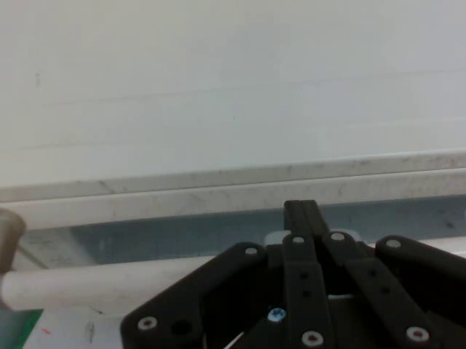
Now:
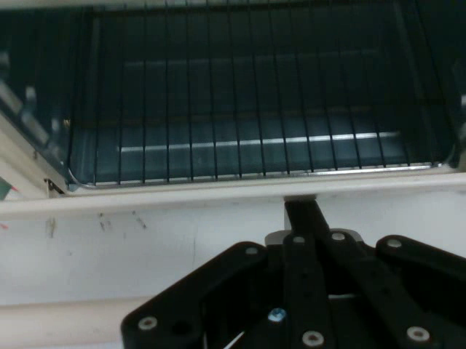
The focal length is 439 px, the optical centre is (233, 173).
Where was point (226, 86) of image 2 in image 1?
hidden
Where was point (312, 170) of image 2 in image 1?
hidden
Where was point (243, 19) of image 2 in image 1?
hidden
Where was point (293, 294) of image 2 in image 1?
on the gripper
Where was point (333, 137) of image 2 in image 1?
hidden
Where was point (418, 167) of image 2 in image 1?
hidden
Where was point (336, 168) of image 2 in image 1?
hidden
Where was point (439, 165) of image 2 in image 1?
hidden
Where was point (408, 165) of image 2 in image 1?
hidden
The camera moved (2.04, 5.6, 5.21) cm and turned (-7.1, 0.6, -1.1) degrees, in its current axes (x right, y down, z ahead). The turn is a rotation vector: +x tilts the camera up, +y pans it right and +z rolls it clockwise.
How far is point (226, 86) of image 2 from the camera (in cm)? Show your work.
In image 1: hidden, so can't triangulate
Depth by eye ≈ 49.9 cm
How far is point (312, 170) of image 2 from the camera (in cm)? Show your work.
In image 1: hidden, so can't triangulate
Depth by eye ≈ 45.8 cm
